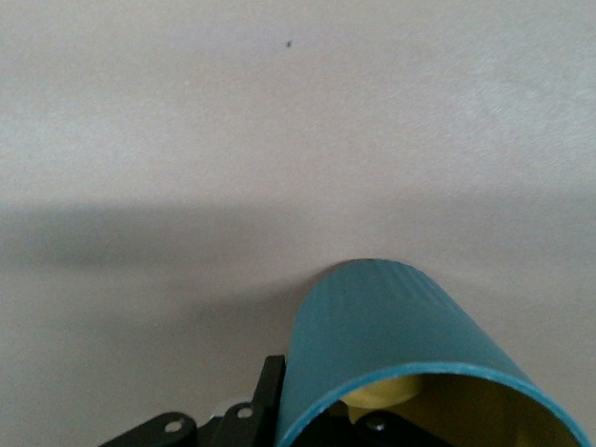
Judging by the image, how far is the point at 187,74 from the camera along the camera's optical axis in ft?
0.594

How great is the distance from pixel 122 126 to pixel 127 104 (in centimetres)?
1.0

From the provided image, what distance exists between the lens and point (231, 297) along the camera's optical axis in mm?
194

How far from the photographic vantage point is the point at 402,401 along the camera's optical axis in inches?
7.12

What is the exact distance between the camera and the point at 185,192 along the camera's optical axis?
18.9cm

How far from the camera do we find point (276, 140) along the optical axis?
18.1 centimetres

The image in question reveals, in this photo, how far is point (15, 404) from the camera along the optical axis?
8.54 inches

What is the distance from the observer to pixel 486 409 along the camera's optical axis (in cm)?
14.2

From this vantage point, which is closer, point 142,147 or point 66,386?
point 142,147

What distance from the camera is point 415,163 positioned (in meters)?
0.175

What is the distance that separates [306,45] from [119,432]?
21.2 centimetres

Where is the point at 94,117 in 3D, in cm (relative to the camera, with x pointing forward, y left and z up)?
(18.9, 9.3, 4.8)

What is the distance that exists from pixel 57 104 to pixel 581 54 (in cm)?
22.9

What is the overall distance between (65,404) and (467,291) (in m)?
0.210

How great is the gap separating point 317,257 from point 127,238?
9.1cm

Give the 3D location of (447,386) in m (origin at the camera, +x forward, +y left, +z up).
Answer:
(0.169, -0.064, -0.070)

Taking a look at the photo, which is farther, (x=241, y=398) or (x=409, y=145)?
(x=241, y=398)

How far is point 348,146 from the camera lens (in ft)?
0.582

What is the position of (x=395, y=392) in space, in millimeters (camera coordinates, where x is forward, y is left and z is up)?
(181, -44, -77)

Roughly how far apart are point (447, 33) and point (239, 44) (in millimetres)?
88

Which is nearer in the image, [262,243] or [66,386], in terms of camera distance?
[262,243]
